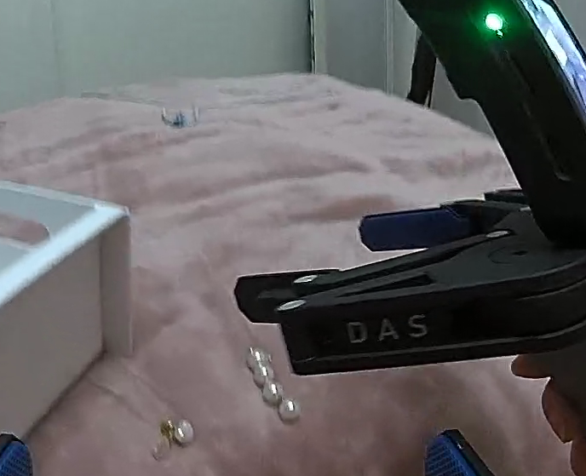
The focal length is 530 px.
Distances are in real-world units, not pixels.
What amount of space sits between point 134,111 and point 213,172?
0.711 ft

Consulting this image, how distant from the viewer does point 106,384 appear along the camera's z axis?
0.274 meters

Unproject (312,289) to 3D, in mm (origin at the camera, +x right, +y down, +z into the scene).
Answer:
(6, 16, 161)

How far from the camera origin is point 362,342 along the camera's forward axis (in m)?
0.133

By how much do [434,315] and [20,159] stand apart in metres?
0.526

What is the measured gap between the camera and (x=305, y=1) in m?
1.588

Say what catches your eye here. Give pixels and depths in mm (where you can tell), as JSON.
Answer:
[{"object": "pink blanket", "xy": [305, 186], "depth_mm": 499}, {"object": "pearl string", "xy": [275, 387]}]

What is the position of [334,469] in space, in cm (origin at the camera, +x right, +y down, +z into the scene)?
(2.3, 11.3, 24.0)

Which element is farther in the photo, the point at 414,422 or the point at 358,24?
the point at 358,24

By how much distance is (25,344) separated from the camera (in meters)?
0.212

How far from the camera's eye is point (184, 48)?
138.1 centimetres

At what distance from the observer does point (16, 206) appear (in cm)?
28.3

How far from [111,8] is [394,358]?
4.338 ft

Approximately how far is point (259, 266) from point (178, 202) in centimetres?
12.2

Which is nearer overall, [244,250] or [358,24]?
[244,250]

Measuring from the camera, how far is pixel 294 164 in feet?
1.765

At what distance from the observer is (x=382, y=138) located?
62.6cm

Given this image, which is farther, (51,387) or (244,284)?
(51,387)
